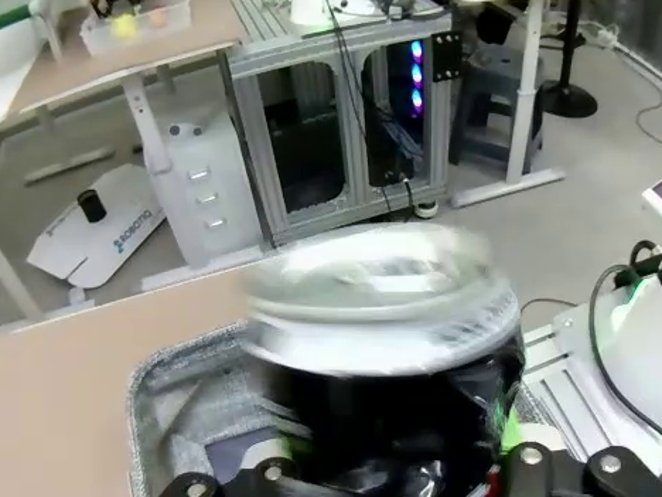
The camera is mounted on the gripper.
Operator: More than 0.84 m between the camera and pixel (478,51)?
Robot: Yes
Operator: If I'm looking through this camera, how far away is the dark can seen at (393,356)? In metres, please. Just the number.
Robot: 0.09
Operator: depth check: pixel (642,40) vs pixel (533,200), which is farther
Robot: pixel (642,40)
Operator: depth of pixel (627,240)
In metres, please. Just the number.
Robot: 1.59
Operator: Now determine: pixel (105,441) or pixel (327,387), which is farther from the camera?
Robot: pixel (105,441)
